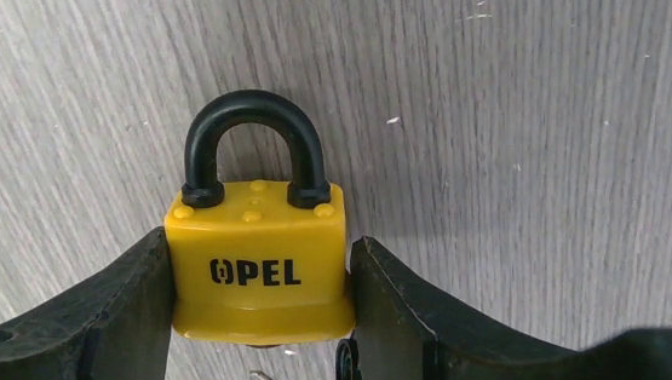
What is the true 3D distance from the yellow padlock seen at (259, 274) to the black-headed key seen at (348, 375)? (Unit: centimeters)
7.7 centimeters
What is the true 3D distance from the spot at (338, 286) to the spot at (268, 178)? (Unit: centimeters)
3.8 centimeters
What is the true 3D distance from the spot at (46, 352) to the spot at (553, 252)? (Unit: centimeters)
14.3 centimeters
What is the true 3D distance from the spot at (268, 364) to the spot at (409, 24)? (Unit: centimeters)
12.9 centimeters
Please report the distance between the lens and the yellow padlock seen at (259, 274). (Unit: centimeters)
12.8 centimeters
